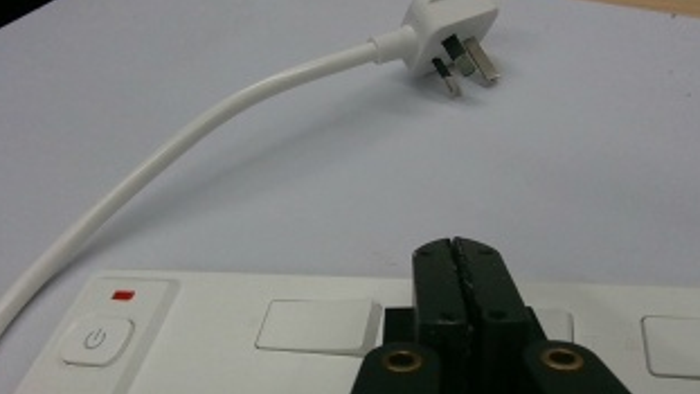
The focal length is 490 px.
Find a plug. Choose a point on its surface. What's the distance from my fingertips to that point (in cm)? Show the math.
Where the fingertips would meet: pixel (449, 278), depth ≈ 11.2 cm
Plug: pixel (453, 12), depth ≈ 18.7 cm
Forward = object depth - fingertip depth = 18.7 - 11.2 = 7.5 cm
Right of the fingertips ≈ 0.7 cm
Down from the fingertips ≈ -9.8 cm
Straight-line distance = √(forward² + right² + down²) = √(7.5² + 0.7² + (-9.8)²) = 12.4 cm
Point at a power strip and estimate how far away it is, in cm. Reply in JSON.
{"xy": [187, 356], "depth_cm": 11.9}
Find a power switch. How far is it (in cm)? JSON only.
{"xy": [97, 334], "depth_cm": 12.6}
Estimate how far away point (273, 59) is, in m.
0.255
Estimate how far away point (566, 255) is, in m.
0.148
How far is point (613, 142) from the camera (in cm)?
17.5
